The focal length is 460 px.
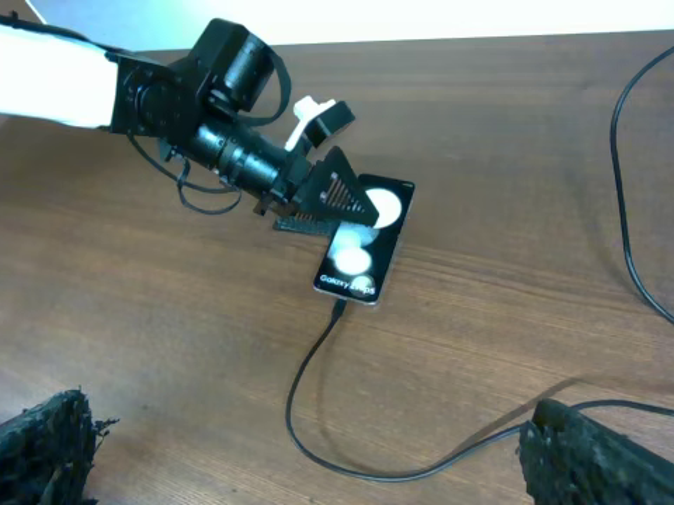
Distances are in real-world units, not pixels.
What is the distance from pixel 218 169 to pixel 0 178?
624 millimetres

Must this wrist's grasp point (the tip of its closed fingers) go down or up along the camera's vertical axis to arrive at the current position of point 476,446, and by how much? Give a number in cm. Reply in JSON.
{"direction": "down", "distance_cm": 12.3}

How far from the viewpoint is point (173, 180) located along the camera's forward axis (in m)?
0.66

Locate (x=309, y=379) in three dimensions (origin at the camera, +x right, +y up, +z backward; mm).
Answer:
(-27, -123, -440)

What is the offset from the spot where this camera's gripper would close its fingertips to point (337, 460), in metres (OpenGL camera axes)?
(0.005, -0.145, -0.297)

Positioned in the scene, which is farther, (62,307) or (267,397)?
(62,307)

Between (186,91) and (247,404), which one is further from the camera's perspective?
(247,404)

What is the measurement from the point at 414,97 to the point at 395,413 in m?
0.43

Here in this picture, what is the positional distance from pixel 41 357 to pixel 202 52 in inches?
16.23

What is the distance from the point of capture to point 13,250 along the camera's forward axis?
0.66 metres

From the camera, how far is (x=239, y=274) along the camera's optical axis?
1.751 feet

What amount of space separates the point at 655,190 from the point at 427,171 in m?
0.23

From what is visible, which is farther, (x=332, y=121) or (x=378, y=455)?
(x=332, y=121)

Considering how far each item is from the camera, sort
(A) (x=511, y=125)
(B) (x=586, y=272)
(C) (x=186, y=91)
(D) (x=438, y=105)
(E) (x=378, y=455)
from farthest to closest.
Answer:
(D) (x=438, y=105) → (A) (x=511, y=125) → (B) (x=586, y=272) → (E) (x=378, y=455) → (C) (x=186, y=91)

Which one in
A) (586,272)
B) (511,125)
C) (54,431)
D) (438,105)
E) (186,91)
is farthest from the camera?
(438,105)

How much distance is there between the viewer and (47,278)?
2.000 feet

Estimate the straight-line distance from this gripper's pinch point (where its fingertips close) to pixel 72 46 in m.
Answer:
0.32

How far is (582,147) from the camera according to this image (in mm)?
523

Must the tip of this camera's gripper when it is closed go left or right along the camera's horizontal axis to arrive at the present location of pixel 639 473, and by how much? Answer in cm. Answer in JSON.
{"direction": "right", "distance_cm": 4.8}

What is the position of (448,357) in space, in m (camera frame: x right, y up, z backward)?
(0.101, -0.095, -0.422)

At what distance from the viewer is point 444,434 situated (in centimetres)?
38.6

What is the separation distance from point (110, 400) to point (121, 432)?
0.139ft

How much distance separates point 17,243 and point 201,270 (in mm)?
345

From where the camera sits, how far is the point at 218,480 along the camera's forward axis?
0.40m

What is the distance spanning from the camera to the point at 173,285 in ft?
1.79

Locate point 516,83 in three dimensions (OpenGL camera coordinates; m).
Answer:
(0.235, 0.223, -0.609)

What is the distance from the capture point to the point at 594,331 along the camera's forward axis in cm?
40.6
